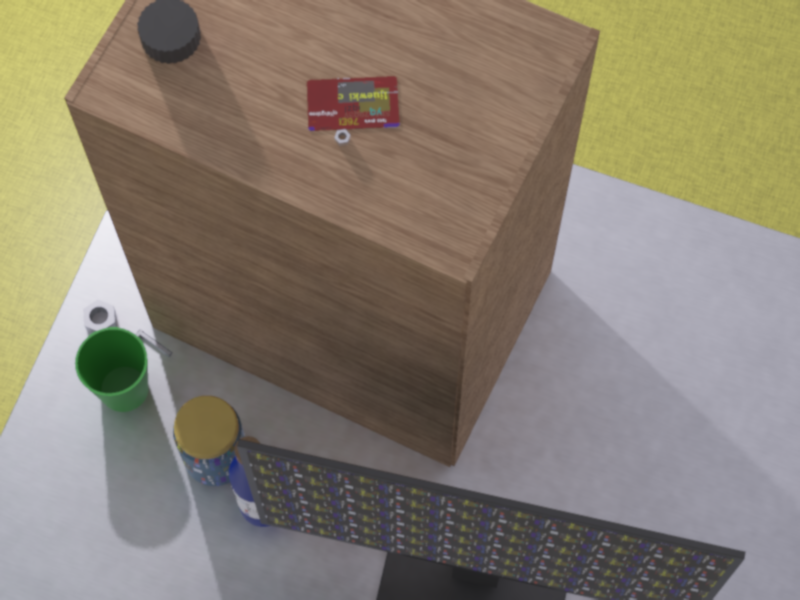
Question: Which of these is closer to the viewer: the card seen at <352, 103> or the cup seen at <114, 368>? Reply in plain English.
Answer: Of the card seen at <352, 103> and the cup seen at <114, 368>, nearest the camera position is the card.

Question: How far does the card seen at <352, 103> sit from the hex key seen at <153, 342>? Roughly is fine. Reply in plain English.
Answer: The real-world distance between the hex key seen at <153, 342> and the card seen at <352, 103> is approximately 0.7 m.

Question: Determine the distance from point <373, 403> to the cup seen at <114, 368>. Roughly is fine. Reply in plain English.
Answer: Point <373, 403> and the cup seen at <114, 368> sit about 0.4 m from each other.

